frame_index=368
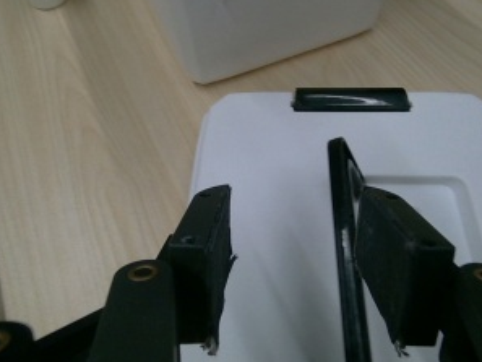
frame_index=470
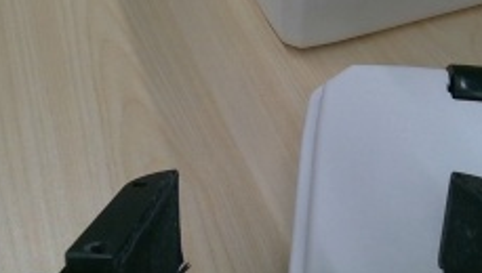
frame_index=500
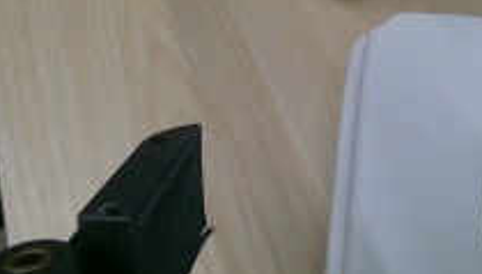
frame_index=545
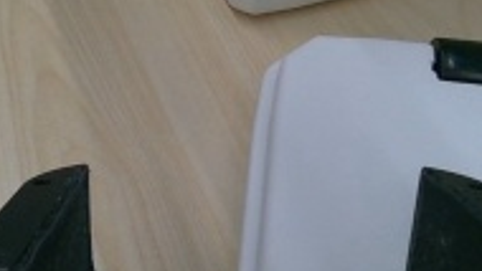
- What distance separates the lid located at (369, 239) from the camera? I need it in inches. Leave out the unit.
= 6.0
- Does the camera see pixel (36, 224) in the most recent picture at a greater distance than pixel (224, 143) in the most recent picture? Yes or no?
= No
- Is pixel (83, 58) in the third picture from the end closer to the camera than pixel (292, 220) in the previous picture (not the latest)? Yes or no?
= No
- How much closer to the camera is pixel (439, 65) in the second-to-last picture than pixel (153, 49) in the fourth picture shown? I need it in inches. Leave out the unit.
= 2.1
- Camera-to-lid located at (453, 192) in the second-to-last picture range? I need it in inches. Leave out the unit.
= 5.7
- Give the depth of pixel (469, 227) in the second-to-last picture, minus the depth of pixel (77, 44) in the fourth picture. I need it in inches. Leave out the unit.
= -3.1
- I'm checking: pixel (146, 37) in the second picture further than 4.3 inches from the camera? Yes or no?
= Yes
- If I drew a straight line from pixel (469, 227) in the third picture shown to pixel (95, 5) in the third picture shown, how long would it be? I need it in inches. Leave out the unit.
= 7.3
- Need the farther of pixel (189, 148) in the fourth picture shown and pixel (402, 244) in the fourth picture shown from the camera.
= pixel (189, 148) in the fourth picture shown
